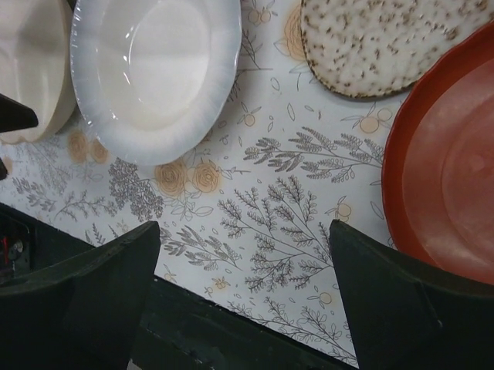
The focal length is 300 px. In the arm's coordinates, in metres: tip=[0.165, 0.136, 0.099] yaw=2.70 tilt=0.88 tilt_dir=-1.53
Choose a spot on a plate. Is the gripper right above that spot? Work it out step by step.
Plate: pixel (438, 169)
Spot straight below the gripper: (304, 201)
Gap right in the picture: about 0.083 m
Gap up in the picture: about 0.027 m
Picture right, in the arm's axes = (cos(yaw), sin(yaw)) = (cos(2.70), sin(2.70)) = (-0.904, 0.427)
Picture up, in the arm's axes = (-sin(yaw), cos(yaw)) = (-0.427, -0.904)
Move = gap right * picture right + gap up * picture up = 0.083 * (-0.904, 0.427) + 0.027 * (-0.427, -0.904) = (-0.087, 0.011) m
Goal = tip + move = (0.165, 0.136) + (-0.087, 0.011) = (0.078, 0.147) m
Length of the move = sqrt((-0.087)^2 + 0.011^2) = 0.088 m
Lined up (within 0.02 m)? 0.088 >= 0.02, so no
